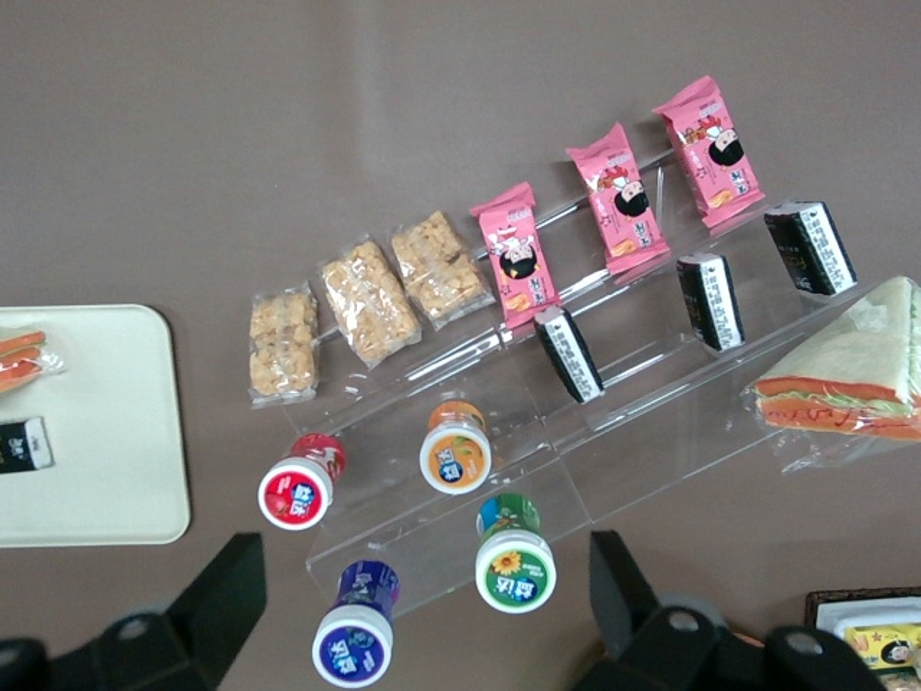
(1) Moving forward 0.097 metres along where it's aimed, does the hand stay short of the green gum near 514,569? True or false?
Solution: True.
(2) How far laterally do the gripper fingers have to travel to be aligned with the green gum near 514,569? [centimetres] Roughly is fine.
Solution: Right 4 centimetres.
